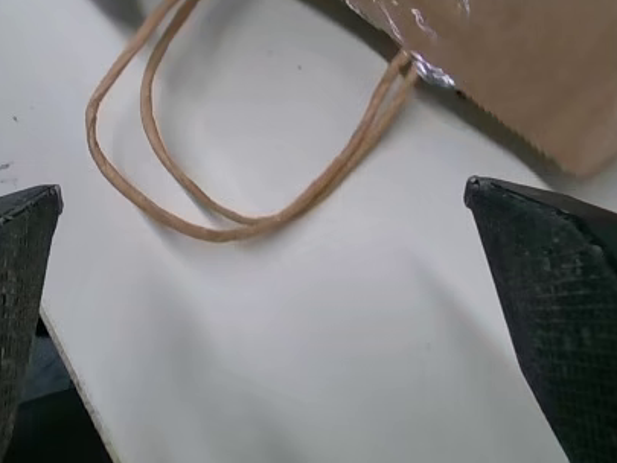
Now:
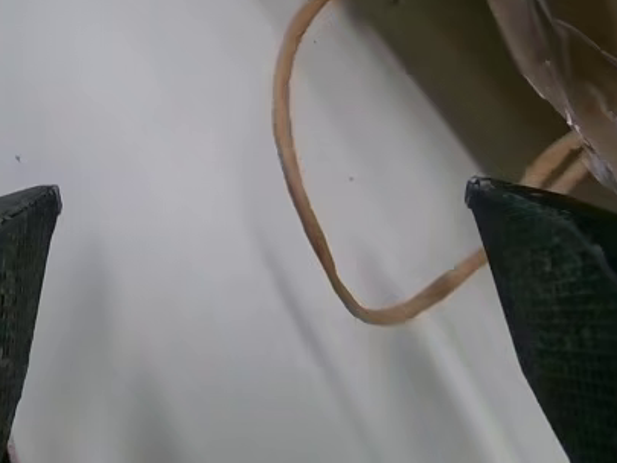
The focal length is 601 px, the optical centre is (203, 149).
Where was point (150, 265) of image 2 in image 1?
[132, 175]
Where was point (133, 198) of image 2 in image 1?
[109, 127]
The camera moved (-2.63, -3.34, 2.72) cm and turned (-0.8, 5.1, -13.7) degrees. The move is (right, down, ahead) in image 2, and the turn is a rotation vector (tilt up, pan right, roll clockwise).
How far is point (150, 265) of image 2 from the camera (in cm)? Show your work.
Same point in image 1: (132, 175)
Lens distortion: small
Without the rotation = (132, 175) rotated by (0.8, -5.1, 13.7) degrees = (74, 143)
Shift in y = 143 - 265 = -122 px
Pixels from centre = 143 - 149 = -6 px
Depth = (focal length * move down - pixels from centre * move ahead) / shift = (601 * (-3.34) - (-6) * 2.72) / (-122) = (-2007.34 - (-16.32)) / (-122) = -1991.02 / (-122) = 16.3 cm
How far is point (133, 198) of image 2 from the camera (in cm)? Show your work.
Same point in image 1: (109, 127)
Lens distortion: small
Without the rotation = (109, 127) rotated by (0.8, -5.1, 13.7) degrees = (63, 90)
Shift in y = 90 - 198 = -108 px
Pixels from centre = 90 - 149 = -59 px
Depth = (focal length * move down - pixels from centre * move ahead) / shift = (601 * (-3.34) - (-59) * 2.72) / (-108) = (-2007.34 - (-160.48)) / (-108) = -1846.86 / (-108) = 17.1 cm
